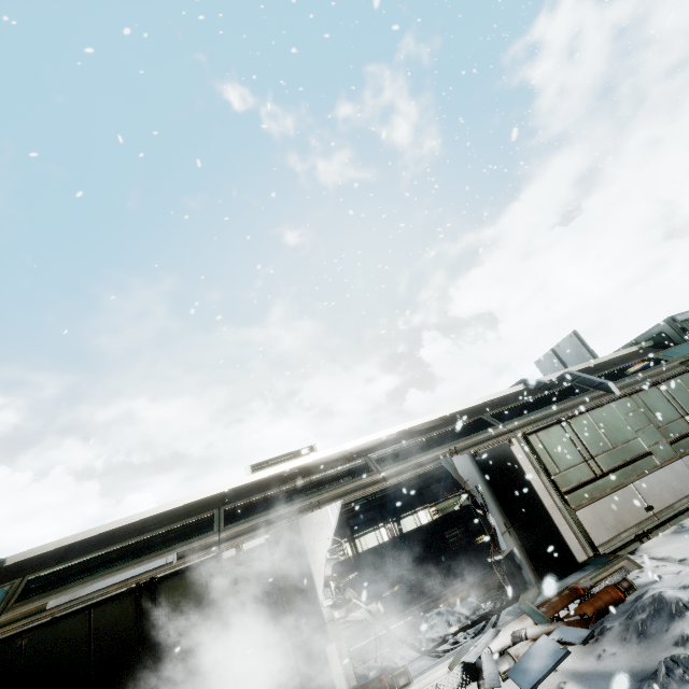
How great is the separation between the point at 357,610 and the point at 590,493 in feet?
27.2

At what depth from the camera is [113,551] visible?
24.6 ft

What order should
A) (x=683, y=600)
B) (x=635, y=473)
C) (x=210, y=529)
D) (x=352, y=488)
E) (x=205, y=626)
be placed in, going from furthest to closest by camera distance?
(x=210, y=529)
(x=635, y=473)
(x=352, y=488)
(x=205, y=626)
(x=683, y=600)

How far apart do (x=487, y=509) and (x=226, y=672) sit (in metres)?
5.19

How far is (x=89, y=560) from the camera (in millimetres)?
7387

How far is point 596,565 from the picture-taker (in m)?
6.62

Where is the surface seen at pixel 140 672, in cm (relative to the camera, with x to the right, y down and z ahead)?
(-314, 505, 530)

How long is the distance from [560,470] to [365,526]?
8960 mm

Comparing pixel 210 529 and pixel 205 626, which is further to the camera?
pixel 210 529

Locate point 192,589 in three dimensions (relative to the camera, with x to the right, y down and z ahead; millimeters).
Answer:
(-2615, 4205, 5914)

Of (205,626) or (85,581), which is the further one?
(85,581)

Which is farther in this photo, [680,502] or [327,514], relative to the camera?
[680,502]

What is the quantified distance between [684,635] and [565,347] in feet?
57.3

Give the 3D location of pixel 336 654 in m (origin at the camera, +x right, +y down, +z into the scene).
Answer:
(-0.14, 5.23, 5.82)

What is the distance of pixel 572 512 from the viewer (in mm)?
7590

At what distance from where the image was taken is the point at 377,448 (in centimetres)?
1011

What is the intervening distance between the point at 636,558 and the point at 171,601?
8879 millimetres

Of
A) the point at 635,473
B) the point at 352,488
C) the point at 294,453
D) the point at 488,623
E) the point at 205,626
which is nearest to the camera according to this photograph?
the point at 205,626

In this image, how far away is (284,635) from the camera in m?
5.91

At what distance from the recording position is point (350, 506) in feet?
44.5

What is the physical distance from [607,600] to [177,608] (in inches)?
270

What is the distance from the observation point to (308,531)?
627 centimetres

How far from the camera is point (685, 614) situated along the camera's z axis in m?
4.10
